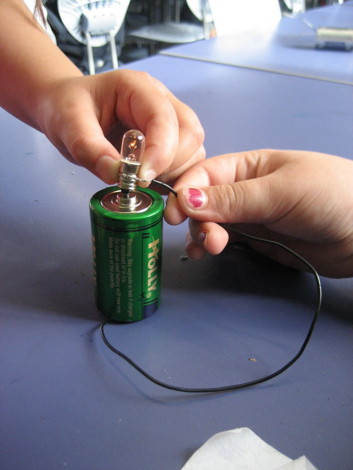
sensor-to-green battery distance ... 29.0cm
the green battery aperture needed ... 3.1cm
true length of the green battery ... 6.1cm
